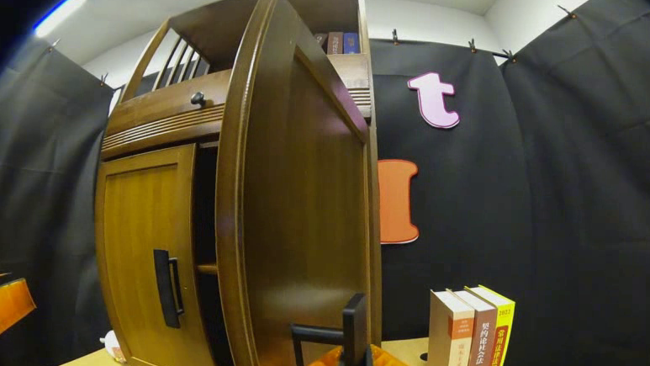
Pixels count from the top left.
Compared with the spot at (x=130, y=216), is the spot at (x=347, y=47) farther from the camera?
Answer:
yes
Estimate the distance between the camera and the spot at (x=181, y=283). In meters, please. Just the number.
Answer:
0.383
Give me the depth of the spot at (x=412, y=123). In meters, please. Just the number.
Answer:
0.962
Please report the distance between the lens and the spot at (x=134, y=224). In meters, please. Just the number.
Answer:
0.422
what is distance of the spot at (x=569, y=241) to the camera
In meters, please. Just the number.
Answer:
0.622
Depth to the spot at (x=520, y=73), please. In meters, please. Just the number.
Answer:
0.906
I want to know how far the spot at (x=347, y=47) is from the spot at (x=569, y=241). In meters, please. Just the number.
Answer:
1.031
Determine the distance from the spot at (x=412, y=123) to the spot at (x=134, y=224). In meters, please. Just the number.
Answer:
0.946
